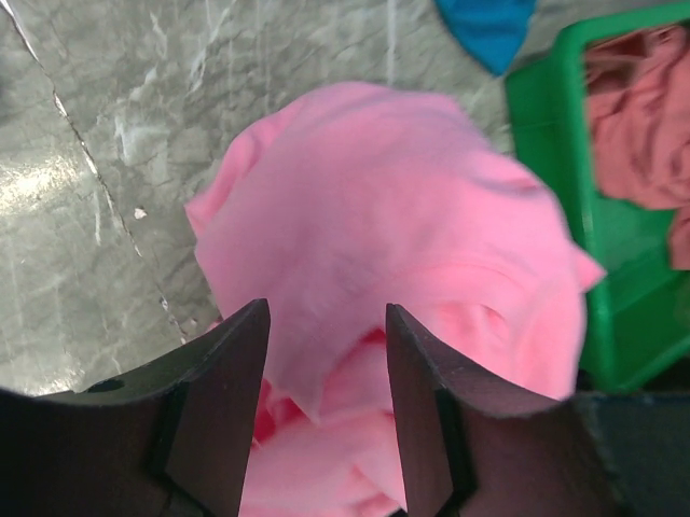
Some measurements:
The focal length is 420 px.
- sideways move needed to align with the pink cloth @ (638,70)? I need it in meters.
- 0.174 m to the right
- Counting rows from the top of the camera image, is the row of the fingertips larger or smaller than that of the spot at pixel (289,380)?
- smaller
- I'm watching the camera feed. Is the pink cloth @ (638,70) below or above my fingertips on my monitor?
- above
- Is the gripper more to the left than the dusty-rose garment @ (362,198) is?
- yes
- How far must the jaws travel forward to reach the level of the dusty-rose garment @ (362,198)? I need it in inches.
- 2.3 in
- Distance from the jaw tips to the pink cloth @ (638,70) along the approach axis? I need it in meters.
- 0.159 m
